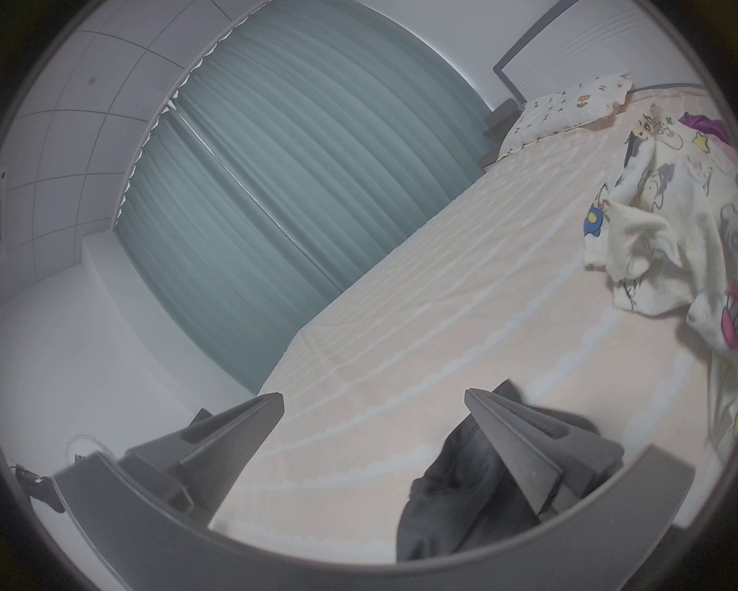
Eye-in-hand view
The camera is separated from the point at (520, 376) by 13.7 cm.
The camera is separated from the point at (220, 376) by 175.1 cm.
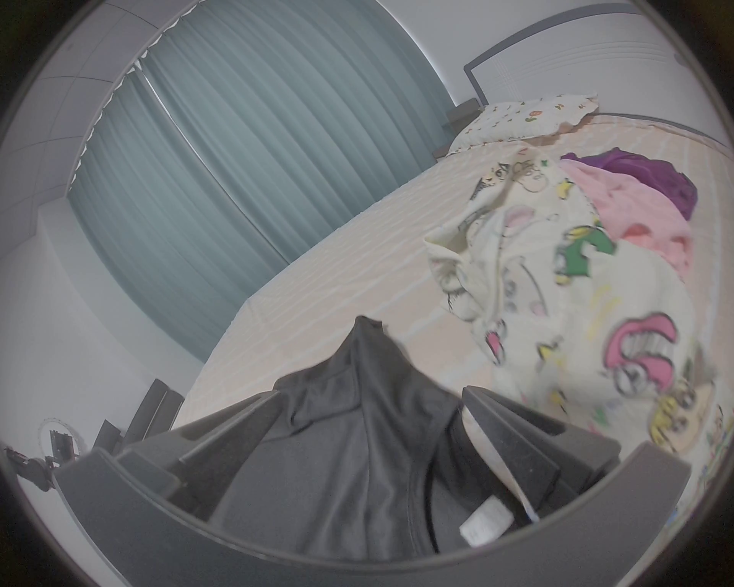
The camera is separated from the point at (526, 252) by 9.6 cm.
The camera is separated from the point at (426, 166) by 128.3 cm.
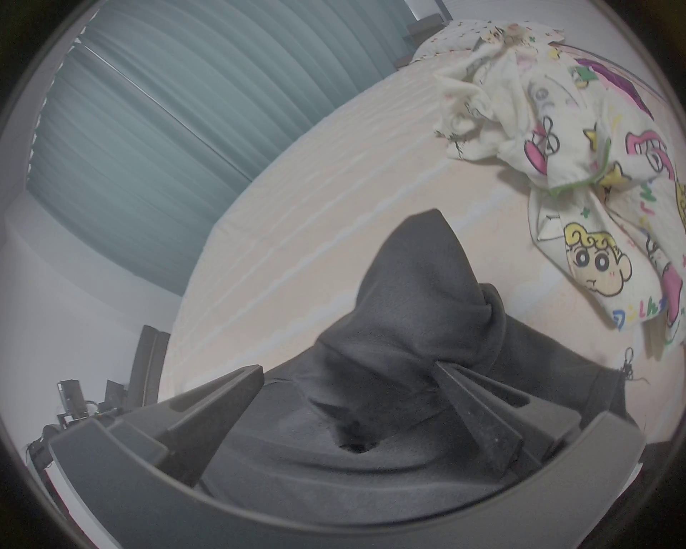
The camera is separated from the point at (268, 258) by 28.9 cm.
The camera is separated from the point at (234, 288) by 32.1 cm.
